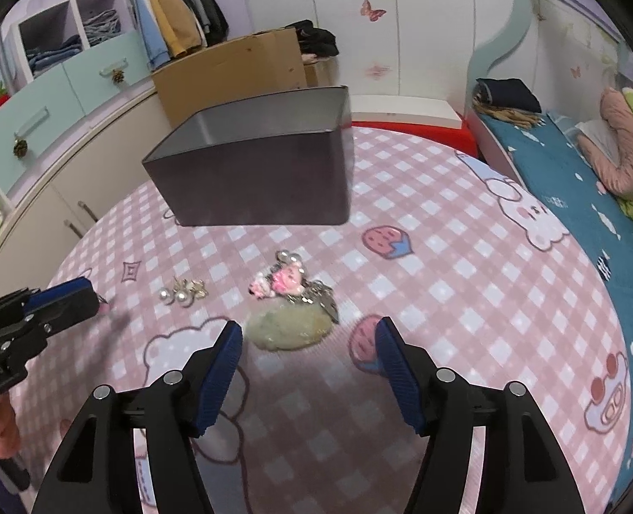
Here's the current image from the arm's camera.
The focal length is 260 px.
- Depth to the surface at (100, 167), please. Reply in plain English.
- From where the picture was taken, the surface at (100, 167) is about 0.544 m away.
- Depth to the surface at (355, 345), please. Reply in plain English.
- From where the picture was taken, the surface at (355, 345) is about 0.122 m away.
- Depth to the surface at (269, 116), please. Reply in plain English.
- From where the picture was taken, the surface at (269, 116) is about 0.204 m away.
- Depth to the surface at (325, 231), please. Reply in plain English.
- From where the picture was taken, the surface at (325, 231) is about 0.172 m away.
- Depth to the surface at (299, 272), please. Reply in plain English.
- From where the picture was taken, the surface at (299, 272) is about 0.142 m away.
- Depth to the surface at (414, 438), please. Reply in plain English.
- From where the picture was taken, the surface at (414, 438) is about 0.089 m away.
